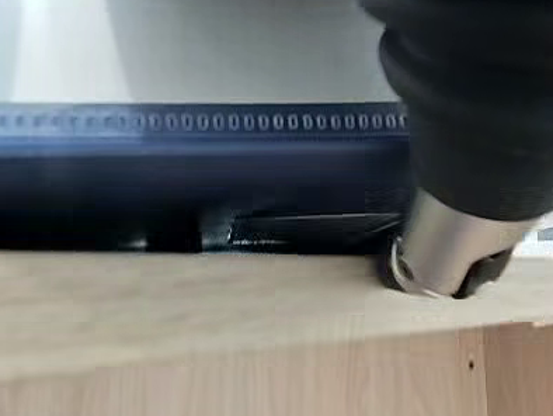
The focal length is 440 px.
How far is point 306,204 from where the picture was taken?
4.03 inches

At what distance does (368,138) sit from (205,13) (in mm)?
39

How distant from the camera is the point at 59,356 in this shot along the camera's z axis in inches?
3.16

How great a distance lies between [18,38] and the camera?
7.6cm

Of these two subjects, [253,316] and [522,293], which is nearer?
[253,316]

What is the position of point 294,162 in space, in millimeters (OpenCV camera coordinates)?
(3, -9, 82)

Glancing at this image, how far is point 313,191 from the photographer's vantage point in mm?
96

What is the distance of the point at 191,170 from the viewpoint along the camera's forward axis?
8.5 cm

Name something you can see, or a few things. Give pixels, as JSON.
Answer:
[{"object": "folder", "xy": [107, 51]}]

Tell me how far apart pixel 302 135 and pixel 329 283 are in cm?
3.4

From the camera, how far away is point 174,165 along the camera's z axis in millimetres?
83

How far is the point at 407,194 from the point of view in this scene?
0.311 feet

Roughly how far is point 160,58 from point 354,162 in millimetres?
41

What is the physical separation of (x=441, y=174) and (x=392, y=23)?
0.027 meters

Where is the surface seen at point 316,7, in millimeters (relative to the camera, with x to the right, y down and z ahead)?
(8, -40, 87)

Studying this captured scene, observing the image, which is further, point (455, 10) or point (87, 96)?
point (87, 96)

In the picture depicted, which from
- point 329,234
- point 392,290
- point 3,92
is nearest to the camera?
point 3,92

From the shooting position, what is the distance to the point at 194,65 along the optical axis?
0.261 feet
